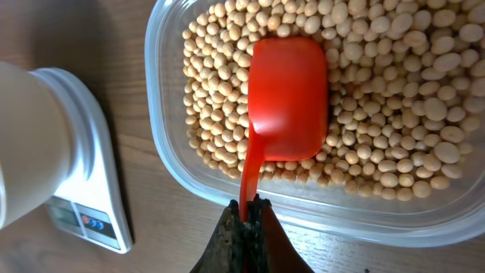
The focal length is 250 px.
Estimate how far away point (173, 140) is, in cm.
14.5
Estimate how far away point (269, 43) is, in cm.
11.1
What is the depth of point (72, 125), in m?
0.24
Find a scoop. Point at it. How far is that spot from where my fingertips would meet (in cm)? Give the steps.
Where the fingertips would meet: pixel (239, 225), depth: about 9.5 cm
Scoop: pixel (289, 93), depth: about 10.3 cm
Forward = object depth - fingertip depth = 10.3 - 9.5 = 0.8 cm
Right of the fingertips: about 2.1 cm
Down from the fingertips: about -5.2 cm
Total distance = sqrt(forward^2 + right^2 + down^2) = sqrt(0.8^2 + 2.1^2 + (-5.2)^2) = 5.7 cm
